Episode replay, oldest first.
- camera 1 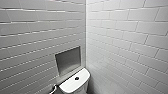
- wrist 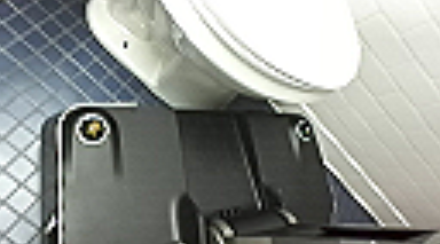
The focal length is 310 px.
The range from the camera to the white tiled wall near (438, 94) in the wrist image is eighty-three centimetres.
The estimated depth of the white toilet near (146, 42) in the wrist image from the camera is ninety-two centimetres.
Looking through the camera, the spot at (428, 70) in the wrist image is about eighty centimetres away.
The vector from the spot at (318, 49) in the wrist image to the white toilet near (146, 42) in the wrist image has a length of fifty-one centimetres.
